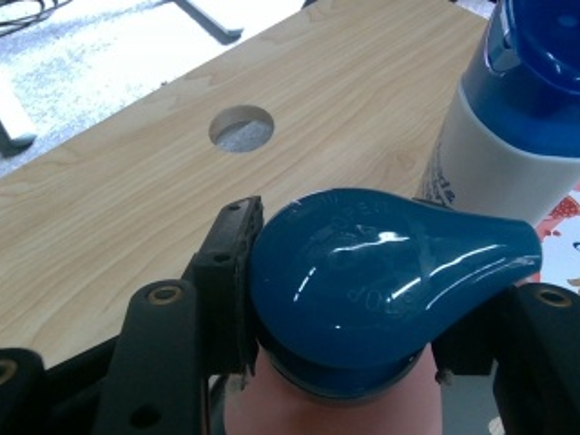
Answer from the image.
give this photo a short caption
robot gripper holding a pump bottle over a wooden desk
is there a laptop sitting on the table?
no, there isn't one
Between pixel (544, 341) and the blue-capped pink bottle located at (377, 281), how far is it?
I'd say 2.7 centimetres.
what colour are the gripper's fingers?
the gripper's fingers are black.
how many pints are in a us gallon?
there are 8 pints in a us gallon.
